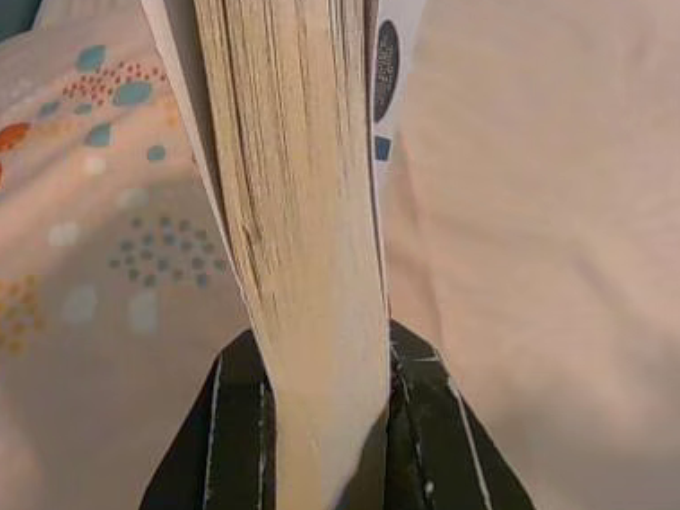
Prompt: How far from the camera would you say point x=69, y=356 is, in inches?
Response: Approx. 13.4 inches

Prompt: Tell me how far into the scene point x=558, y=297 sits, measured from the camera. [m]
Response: Approx. 0.500 meters

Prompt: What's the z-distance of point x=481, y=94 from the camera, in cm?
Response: Approx. 62.3 centimeters

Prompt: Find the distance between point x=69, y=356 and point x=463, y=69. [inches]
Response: Approx. 17.1 inches

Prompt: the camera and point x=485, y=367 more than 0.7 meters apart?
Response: Nope

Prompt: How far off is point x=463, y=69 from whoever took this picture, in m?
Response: Approx. 0.645 meters

